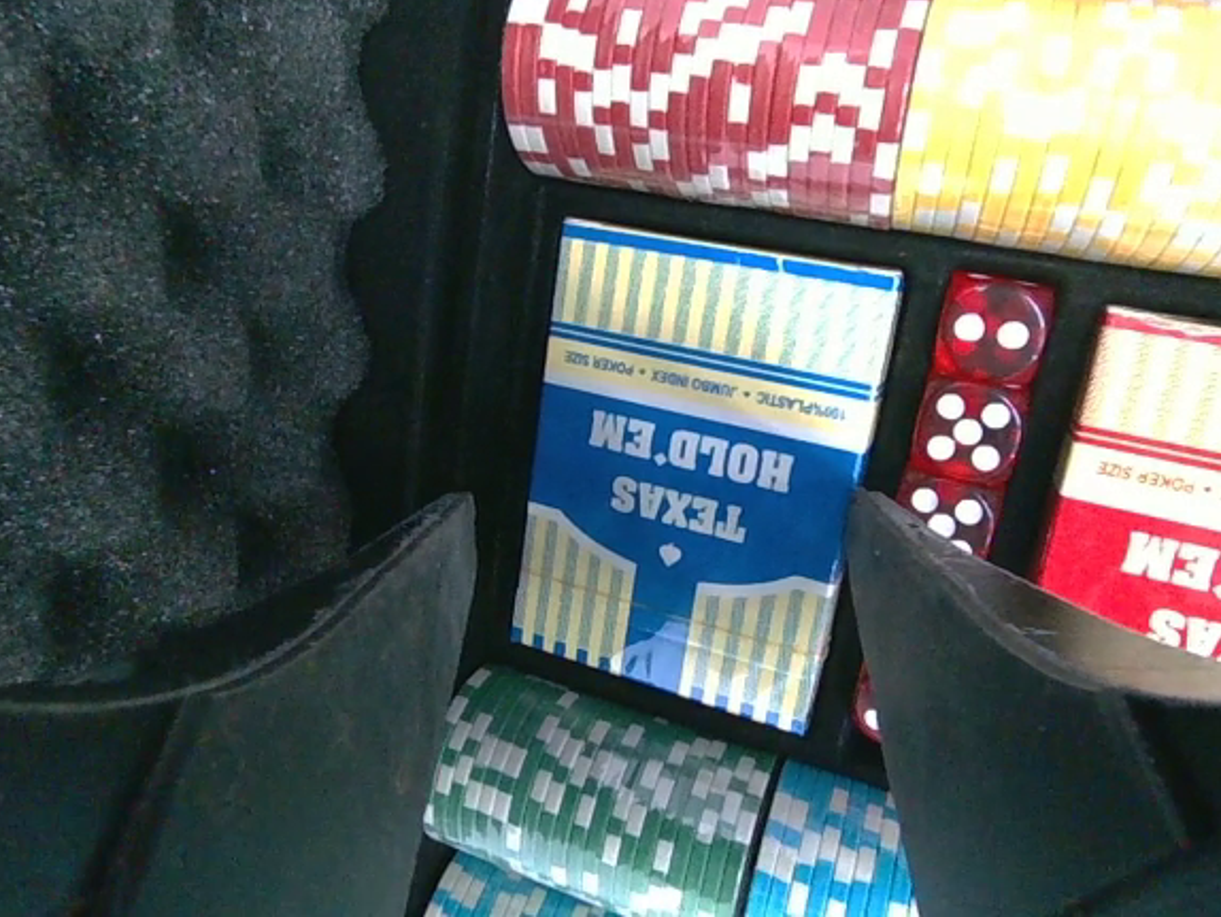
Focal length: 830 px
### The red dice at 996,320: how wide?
1.7cm

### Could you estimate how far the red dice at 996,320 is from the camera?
14.0cm

